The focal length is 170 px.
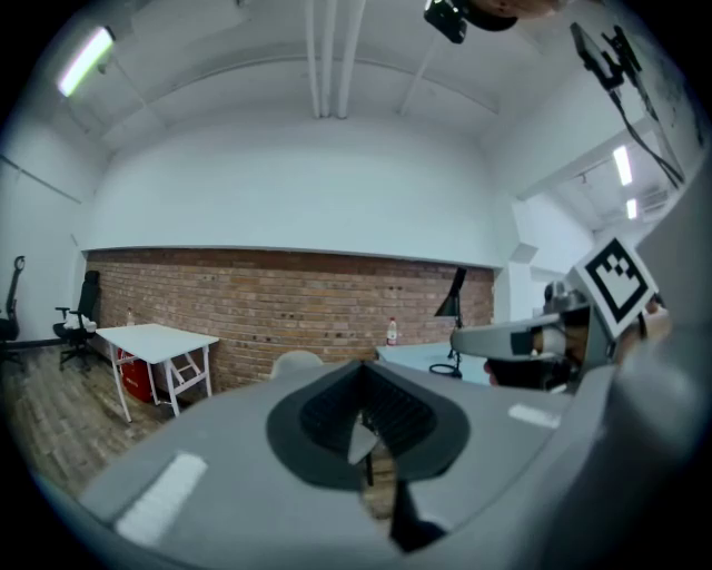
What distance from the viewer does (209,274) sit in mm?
1072

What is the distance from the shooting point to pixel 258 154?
3.573 ft

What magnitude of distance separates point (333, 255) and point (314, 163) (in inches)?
29.98

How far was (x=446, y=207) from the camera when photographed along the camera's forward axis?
50.73 inches

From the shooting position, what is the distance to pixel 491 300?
4.717 ft

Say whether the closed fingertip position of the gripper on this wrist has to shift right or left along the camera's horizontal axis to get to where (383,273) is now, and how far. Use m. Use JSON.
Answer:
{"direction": "right", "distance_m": 0.196}

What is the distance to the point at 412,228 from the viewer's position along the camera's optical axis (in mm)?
1205

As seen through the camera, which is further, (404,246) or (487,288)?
(487,288)

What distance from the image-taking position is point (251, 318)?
3.580 ft

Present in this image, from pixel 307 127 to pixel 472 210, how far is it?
67.43 inches

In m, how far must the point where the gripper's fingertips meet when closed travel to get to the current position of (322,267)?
1.138

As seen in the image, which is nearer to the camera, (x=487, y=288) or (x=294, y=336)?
(x=294, y=336)

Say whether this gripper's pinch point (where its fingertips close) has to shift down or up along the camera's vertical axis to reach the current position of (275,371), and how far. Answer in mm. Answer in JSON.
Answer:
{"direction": "down", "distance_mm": 421}

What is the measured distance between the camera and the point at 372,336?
3.956 ft

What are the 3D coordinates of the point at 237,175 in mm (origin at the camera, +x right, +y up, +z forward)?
(-949, 835, 1046)

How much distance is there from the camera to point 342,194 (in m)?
1.151

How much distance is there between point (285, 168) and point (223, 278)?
97.7 cm

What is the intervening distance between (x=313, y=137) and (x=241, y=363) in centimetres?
192.8

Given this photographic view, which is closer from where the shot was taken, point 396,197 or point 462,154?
point 396,197

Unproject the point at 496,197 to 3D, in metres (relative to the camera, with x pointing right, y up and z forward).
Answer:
(1.510, 0.889, 1.393)

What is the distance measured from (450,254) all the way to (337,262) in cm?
89.0

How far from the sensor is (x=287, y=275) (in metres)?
1.167

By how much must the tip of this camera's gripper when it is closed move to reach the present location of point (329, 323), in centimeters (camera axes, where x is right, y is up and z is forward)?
(-20.0, -25.8, 106.3)

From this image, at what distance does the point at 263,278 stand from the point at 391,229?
999 millimetres

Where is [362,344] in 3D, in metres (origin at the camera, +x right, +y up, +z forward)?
(0.040, -0.476, 1.187)
